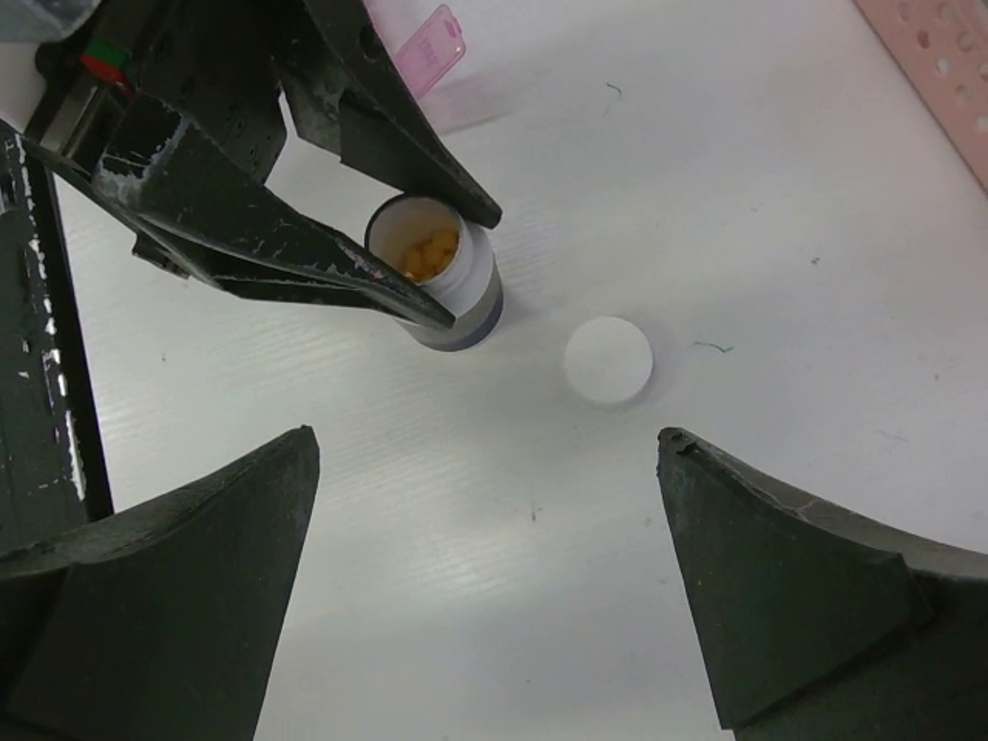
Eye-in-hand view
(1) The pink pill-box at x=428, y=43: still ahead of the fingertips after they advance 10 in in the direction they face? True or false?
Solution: false
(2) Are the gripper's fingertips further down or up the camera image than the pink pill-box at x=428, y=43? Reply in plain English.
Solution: The gripper's fingertips are further down in the camera image.
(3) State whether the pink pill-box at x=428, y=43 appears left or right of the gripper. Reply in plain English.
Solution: In this image, the pink pill-box at x=428, y=43 sits on the gripper's left.
